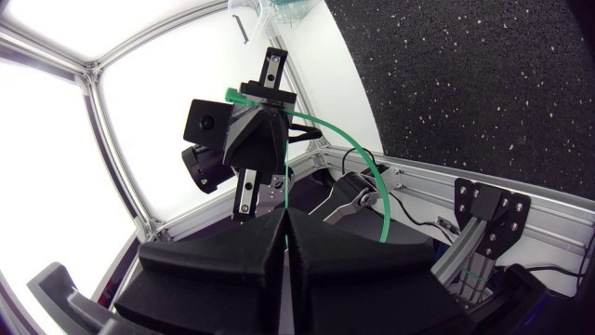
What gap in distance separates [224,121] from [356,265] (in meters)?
0.185

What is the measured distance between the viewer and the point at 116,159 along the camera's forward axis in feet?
1.935

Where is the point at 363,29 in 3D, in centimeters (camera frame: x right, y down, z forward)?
(15.1, -26.0, 35.5)

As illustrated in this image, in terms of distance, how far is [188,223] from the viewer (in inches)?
28.03

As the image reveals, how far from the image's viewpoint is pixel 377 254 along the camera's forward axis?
1.64 inches

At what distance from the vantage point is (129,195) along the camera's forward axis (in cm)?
62.0

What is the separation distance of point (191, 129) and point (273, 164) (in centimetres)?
9.3

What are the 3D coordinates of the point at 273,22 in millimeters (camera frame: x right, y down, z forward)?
(-38, -341, 460)

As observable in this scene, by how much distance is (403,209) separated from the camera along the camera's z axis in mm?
517

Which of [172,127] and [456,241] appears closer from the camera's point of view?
[456,241]

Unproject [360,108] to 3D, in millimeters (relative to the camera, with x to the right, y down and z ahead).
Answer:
(188, -128, 524)

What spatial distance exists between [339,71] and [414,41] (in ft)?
0.884

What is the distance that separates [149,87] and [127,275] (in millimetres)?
636

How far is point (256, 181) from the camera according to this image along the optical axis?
7.17 inches

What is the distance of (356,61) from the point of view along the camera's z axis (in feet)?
1.406

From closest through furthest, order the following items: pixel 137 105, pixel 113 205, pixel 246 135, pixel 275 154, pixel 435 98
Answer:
1. pixel 246 135
2. pixel 275 154
3. pixel 435 98
4. pixel 113 205
5. pixel 137 105

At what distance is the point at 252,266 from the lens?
38 mm

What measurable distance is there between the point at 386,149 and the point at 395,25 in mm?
295

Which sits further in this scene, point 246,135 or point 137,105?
point 137,105

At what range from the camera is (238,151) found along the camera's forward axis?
0.528 ft

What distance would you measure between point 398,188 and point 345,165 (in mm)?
244

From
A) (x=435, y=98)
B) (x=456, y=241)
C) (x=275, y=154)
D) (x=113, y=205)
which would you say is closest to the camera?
(x=275, y=154)

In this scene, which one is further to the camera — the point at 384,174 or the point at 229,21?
the point at 229,21
